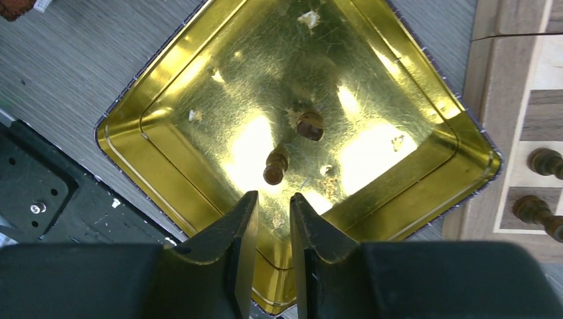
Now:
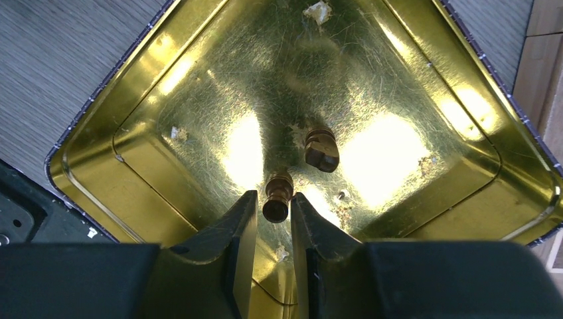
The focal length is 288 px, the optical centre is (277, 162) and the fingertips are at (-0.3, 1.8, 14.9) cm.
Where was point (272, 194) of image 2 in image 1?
[271, 164]
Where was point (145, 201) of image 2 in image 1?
[165, 171]
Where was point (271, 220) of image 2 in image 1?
[269, 182]
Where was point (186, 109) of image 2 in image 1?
[202, 95]
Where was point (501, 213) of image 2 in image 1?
[457, 180]
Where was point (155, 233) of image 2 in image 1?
[172, 195]
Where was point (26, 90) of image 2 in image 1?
[71, 79]
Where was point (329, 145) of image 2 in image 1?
[316, 120]
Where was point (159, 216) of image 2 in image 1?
[176, 183]
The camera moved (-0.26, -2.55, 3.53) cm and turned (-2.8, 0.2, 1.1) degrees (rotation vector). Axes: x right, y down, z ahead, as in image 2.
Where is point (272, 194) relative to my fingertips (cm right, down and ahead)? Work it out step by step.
Same point in image 1: (271, 164)
Lens distortion: small
Corrected for the turn = (271, 164) rotated by (2.8, -0.2, -1.1) degrees = (270, 150)
Disparity in y = 150 - 194 = -44 px
Pixels from centre = 150 - 162 = -12 px
Depth = (focal length * move down - pixels from centre * move ahead) / disparity = (288 * (-2.55) - (-12) * 3.53) / (-44) = (-734.4 - (-42.36)) / (-44) = -692.04 / (-44) = 15.7 cm
Right of the camera = (x - centre x) * depth / focal length = (272 - 277) * 15.7 / 288 = -0.3 cm
Down from the camera = (y - centre y) * depth / focal length = (194 - 162) * 15.7 / 288 = 1.7 cm
From the fingertips = (right, down, depth) - fingertips = (-0.3, 1.7, 15.7) - (-0.3, 1.8, 14.9) = (0.0, -0.1, 0.8) cm
Would the fingertips close on that exact spot? maybe
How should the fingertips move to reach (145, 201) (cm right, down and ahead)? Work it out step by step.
Same point in image 1: (165, 171)
Lens distortion: small
Corrected for the turn = (165, 171) rotated by (2.8, -0.2, -1.1) degrees = (164, 159)
Disparity in y = 159 - 201 = -42 px
Pixels from centre = 159 - 162 = -3 px
Depth = (focal length * move down - pixels from centre * move ahead) / disparity = (288 * (-2.55) - (-3) * 3.53) / (-42) = (-734.4 - (-10.59)) / (-42) = -723.81 / (-42) = 17.2 cm
Right of the camera = (x - centre x) * depth / focal length = (145 - 277) * 17.2 / 288 = -7.9 cm
Down from the camera = (y - centre y) * depth / focal length = (201 - 162) * 17.2 / 288 = 2.3 cm
From the fingertips = (right, down, depth) - fingertips = (-7.9, 2.3, 17.2) - (-0.3, 1.8, 14.9) = (-7.6, 0.5, 2.3) cm
Would the fingertips close on that exact spot? no
